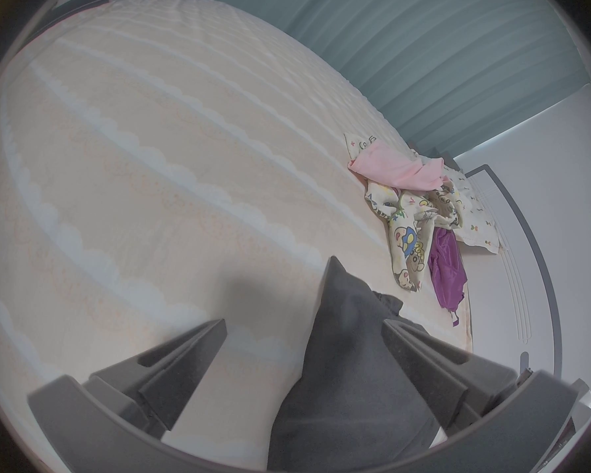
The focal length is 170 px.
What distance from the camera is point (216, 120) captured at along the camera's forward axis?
13.7 centimetres

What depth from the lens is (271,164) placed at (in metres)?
0.157

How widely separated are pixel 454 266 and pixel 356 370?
38.7 cm

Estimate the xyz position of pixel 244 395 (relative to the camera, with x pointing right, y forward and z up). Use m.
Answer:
(-0.032, 0.078, -0.097)

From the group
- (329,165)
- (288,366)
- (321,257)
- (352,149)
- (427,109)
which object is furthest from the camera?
(427,109)

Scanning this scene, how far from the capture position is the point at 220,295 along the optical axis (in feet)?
0.314

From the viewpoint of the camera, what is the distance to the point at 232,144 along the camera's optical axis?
0.139 metres

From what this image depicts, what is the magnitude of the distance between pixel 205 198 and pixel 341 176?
6.93 inches

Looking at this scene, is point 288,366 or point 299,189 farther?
point 299,189

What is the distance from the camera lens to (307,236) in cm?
15.0

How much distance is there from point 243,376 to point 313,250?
109 millimetres

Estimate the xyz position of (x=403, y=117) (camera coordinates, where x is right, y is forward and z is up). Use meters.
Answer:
(0.842, 1.036, 0.947)

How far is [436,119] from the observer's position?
0.940 metres

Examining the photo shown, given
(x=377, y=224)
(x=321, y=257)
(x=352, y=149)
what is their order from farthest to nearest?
1. (x=352, y=149)
2. (x=377, y=224)
3. (x=321, y=257)

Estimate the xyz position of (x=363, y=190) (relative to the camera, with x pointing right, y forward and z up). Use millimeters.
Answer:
(102, 246, 71)

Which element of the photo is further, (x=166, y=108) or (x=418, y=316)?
(x=418, y=316)

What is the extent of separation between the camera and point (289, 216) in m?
0.147

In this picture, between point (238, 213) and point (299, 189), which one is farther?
point (299, 189)

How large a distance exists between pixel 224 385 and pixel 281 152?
201 mm

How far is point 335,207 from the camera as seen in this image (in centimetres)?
19.0

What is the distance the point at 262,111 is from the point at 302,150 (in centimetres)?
7.1

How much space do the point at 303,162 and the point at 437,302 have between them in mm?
430

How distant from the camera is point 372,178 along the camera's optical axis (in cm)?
23.8
